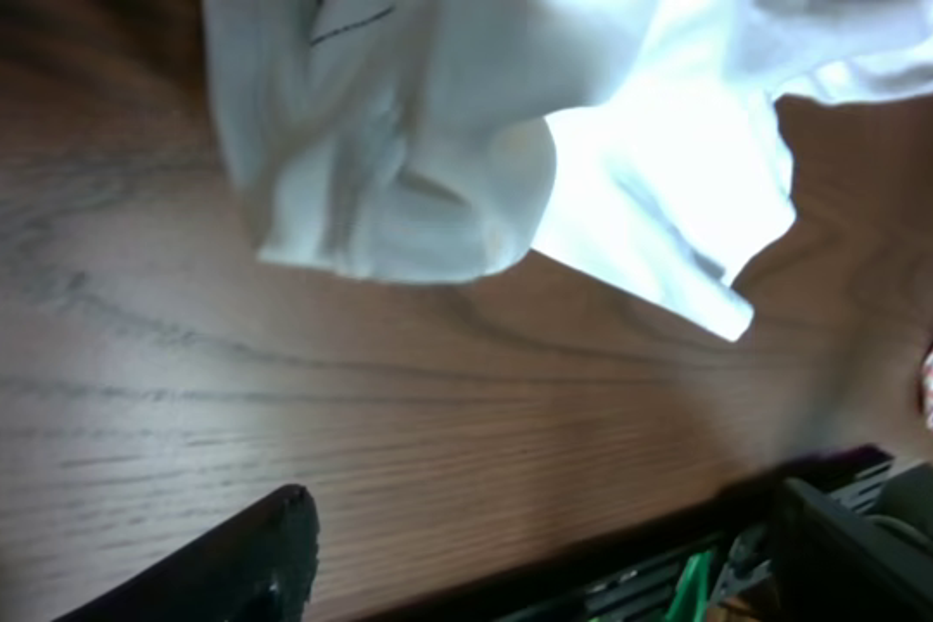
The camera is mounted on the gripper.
Could you work out how far sideways the hand has to go to line up with the white cloth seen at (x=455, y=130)? Answer in centimeters.
Answer:
left by 1.4 centimetres
From the fingertips, how far forward (along the gripper axis) is the white cloth? Answer in centimeters.
Answer:
4.5 centimetres
